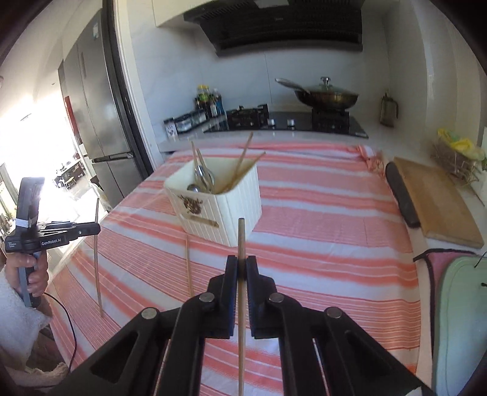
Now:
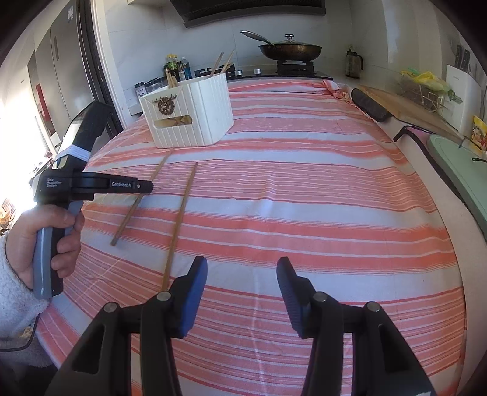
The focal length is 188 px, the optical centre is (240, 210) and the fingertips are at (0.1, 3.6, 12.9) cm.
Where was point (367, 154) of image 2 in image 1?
[382, 279]
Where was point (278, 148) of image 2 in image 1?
[300, 270]
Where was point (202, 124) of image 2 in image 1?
[228, 232]
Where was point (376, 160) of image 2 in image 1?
[387, 289]
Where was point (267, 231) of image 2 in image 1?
[269, 364]
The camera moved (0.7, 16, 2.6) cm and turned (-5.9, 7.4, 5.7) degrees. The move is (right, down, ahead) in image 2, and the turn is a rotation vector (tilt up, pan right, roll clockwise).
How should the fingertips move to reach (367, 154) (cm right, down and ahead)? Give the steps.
Match in image 1: (382, 279)
Lens distortion: too large to triangulate
Depth ≈ 24.5 cm
Right of the camera ≈ 20.9 cm
Down from the camera ≈ -9.2 cm
Offset = (right, down, depth) - fingertips = (20.9, -9.2, 24.5) - (0.1, 3.6, 12.9) = (20.8, -12.8, 11.6) cm
Between the fingers? no
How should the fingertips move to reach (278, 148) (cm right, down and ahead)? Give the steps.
Match in image 1: (300, 270)
Lens distortion: too large to triangulate
Depth ≈ 28.9 cm
Right of the camera ≈ 6.2 cm
Down from the camera ≈ -10.2 cm
Offset = (right, down, depth) - fingertips = (6.2, -10.2, 28.9) - (0.1, 3.6, 12.9) = (6.1, -13.8, 16.0) cm
Between the fingers? no
